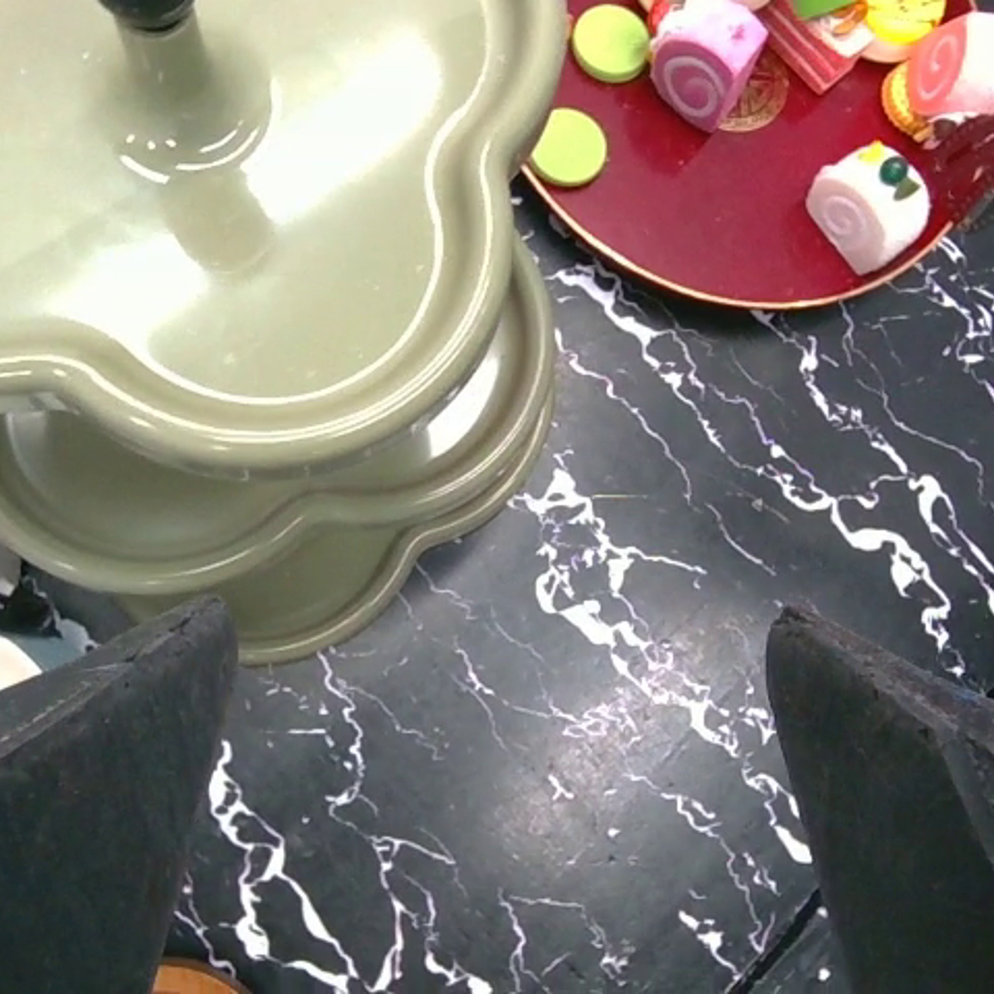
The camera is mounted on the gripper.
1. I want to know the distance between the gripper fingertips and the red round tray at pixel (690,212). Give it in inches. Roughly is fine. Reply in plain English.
Roughly 16 in.
